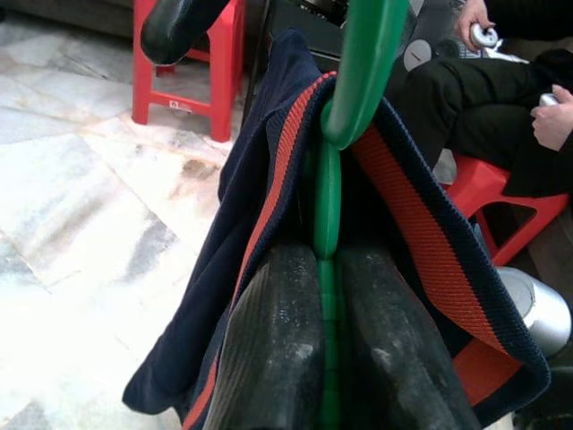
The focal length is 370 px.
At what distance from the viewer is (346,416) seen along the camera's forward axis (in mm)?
60

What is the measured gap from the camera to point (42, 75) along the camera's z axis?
1.215 m

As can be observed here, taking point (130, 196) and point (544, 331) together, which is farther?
point (130, 196)

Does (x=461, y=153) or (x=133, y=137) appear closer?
(x=461, y=153)

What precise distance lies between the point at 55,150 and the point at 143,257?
447 millimetres

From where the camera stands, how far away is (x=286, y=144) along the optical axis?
0.073 meters

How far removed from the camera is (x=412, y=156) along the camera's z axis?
0.068 meters

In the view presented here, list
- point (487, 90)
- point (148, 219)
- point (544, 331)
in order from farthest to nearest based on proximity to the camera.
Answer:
point (148, 219) → point (487, 90) → point (544, 331)

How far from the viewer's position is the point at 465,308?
7.9 cm

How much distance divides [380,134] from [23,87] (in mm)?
1461

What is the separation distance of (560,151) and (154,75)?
130.4cm

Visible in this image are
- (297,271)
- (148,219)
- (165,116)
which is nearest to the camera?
(297,271)

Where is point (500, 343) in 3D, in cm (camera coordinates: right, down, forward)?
(4.5, 2.7, 7.7)

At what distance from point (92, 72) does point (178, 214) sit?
0.703 meters

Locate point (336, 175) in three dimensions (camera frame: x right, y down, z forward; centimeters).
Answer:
(0.9, -0.8, 7.0)

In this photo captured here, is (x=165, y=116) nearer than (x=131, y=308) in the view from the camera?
No

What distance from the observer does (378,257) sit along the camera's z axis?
69mm

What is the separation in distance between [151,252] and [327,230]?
3.110 ft

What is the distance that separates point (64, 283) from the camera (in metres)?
0.833

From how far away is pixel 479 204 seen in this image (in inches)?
34.21

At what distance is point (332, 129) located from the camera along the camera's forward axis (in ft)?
0.202

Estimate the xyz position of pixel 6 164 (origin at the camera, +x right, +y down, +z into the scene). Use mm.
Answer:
(-776, -141, 979)

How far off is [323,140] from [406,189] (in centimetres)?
2.0
